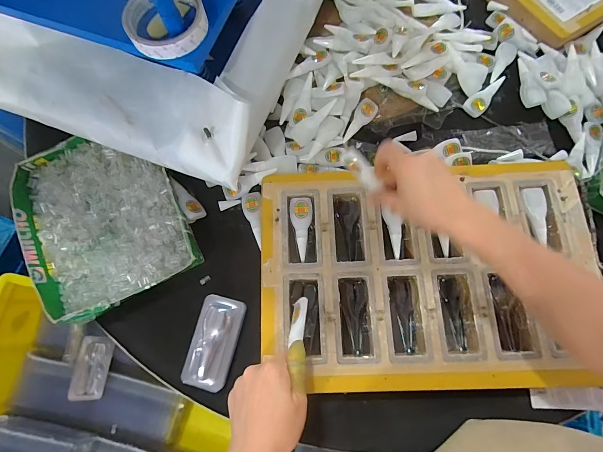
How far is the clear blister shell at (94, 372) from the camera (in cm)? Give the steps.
Edges: (99, 336), (82, 401)
Real size ≈ 13.0 cm
Size in the image = √((99 - 82)² + (401 - 336)²) = 67 px
Focal length ≈ 320 px
Distance = focal length × real size / size in the image = 320 × 13.0 / 67 = 62.1 cm
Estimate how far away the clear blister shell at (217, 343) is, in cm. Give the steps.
Edges: (227, 298), (200, 389)
Real size ≈ 12.4 cm
Size in the image = √((227 - 200)² + (389 - 298)²) = 95 px
Distance = focal length × real size / size in the image = 320 × 12.4 / 95 = 41.8 cm
